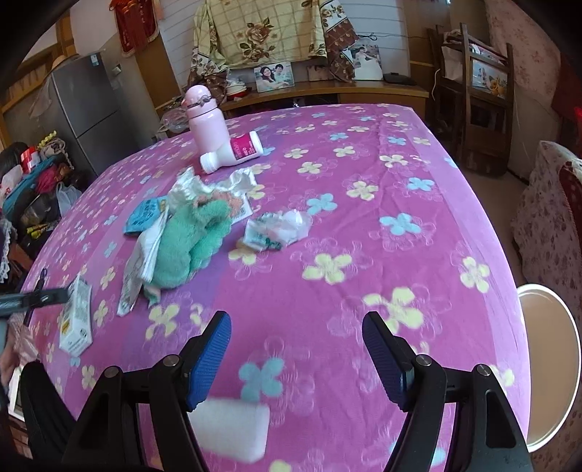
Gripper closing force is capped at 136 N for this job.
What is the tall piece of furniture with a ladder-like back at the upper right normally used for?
It is a chair, which is normally used for sitting on.
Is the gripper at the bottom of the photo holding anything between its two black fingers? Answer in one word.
No
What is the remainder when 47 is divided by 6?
The remainder is 5, because 6 times 7 is 42 and 47 minus 42 is 5.
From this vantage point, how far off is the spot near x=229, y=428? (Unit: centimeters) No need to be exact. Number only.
10
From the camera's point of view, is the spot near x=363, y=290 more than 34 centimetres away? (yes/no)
no
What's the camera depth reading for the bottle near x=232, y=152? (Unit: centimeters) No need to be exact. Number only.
34
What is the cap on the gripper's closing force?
136 N
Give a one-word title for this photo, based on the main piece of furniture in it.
Table
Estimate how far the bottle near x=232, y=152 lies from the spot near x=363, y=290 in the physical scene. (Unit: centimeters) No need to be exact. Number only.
31
